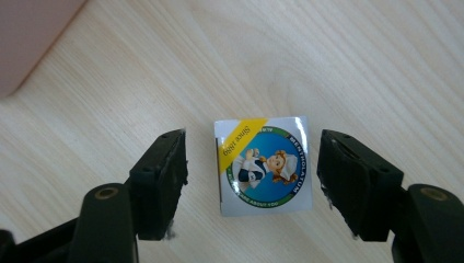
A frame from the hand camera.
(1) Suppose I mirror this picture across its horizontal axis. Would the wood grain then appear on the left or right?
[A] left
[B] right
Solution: [A] left
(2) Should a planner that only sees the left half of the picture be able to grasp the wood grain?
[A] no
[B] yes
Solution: [B] yes
